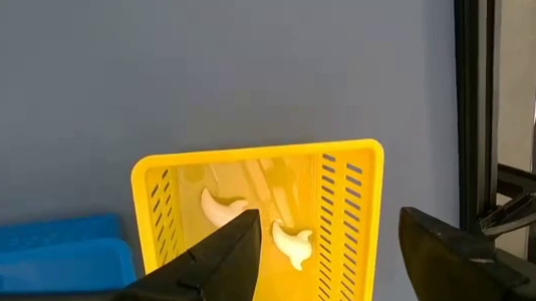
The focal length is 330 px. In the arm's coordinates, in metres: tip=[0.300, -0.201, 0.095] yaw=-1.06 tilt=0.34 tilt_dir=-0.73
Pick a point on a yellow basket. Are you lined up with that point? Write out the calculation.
Yellow basket: at (354, 234)
Going straight down, the gripper lands at: (263, 163)
Gap right in the image: about 0.044 m
Gap up in the image: about -0.036 m
Image right, in the arm's axes = (cos(yaw), sin(yaw)) = (cos(-1.06), sin(-1.06)) = (0.489, -0.872)
Image up, in the arm's axes = (-sin(yaw), cos(yaw)) = (0.872, 0.489)
Move = gap right * image right + gap up * image up = 0.044 * (0.489, -0.872) + (-0.036) * (0.872, 0.489) = (-0.010, -0.056) m
New position = tip + move = (0.300, -0.201) + (-0.010, -0.056) = (0.290, -0.257) m
Distance to move = sqrt((-0.010)^2 + (-0.056)^2) = 0.057 m
Lined up (within 0.02 m)? 0.057 >= 0.02, so no
